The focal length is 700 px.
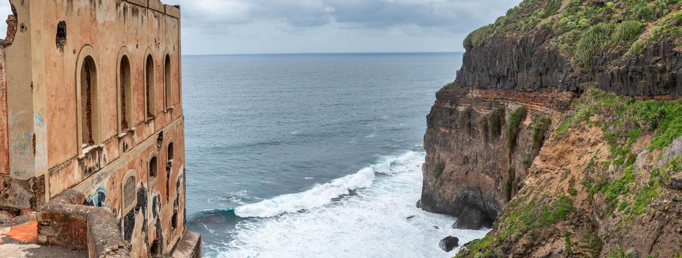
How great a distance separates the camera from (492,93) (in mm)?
37275

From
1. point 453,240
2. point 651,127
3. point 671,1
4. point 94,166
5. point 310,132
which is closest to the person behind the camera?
point 94,166

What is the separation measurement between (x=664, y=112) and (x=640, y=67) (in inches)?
97.1

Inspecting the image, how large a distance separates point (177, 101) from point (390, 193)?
26442mm

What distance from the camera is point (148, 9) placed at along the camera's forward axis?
19.9m

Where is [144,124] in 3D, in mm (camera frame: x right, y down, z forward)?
(-5614, -120, 19498)

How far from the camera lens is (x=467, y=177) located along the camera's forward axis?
132 ft

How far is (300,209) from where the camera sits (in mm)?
43256

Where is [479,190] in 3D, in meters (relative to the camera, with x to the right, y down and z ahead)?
(7.54, 3.37, 39.16)

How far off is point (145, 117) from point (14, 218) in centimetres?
704

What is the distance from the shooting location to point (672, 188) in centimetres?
1734

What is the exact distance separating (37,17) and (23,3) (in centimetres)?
34

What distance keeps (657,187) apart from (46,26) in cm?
1465

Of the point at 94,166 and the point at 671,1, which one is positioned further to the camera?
the point at 671,1

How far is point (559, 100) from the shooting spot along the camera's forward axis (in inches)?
1076

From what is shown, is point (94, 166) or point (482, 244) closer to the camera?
point (94, 166)

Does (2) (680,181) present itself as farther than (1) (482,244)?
No

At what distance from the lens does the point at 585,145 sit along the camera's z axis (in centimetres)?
2266

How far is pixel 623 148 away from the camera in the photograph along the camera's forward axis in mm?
20780

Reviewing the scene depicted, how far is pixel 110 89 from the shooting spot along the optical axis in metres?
16.7

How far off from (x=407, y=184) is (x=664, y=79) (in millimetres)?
30604

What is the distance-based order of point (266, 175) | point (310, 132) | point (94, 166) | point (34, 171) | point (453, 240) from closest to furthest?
point (34, 171) → point (94, 166) → point (453, 240) → point (266, 175) → point (310, 132)

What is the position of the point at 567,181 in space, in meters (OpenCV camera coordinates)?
(6.79, 1.58, 21.77)
